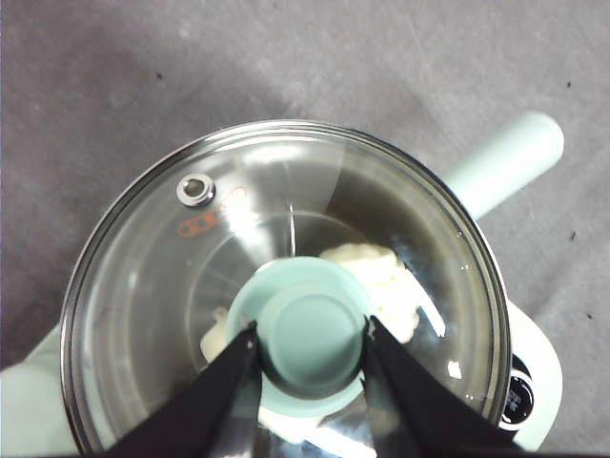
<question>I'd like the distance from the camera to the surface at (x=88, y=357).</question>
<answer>14.6 centimetres</answer>
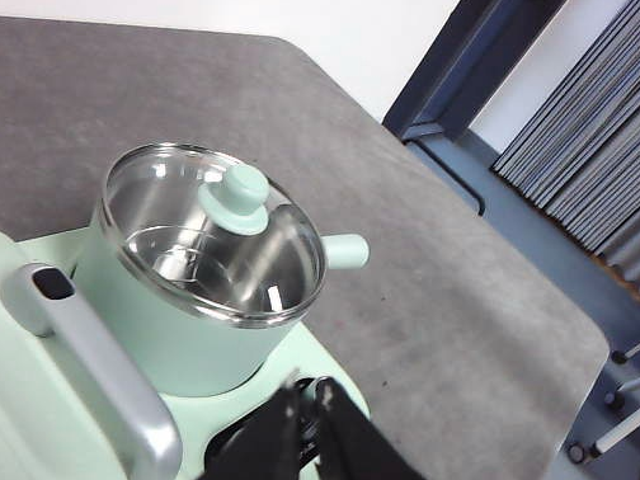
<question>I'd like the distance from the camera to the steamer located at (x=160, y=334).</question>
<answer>34.1 centimetres</answer>
